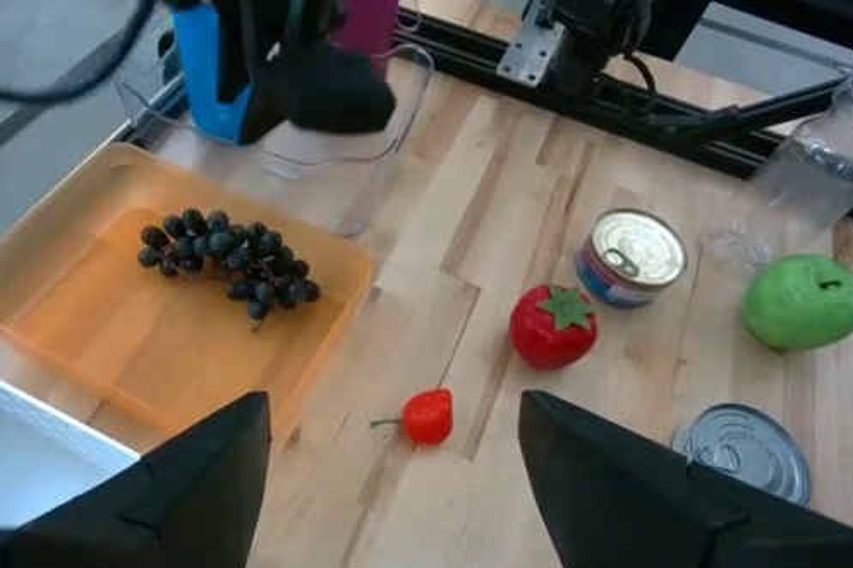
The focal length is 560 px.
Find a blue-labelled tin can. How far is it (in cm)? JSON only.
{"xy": [630, 256], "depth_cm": 48.1}
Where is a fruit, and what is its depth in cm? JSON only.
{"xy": [807, 299], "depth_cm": 44.3}
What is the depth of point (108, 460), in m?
0.328
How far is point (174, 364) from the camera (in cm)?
43.7
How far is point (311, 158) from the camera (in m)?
0.570
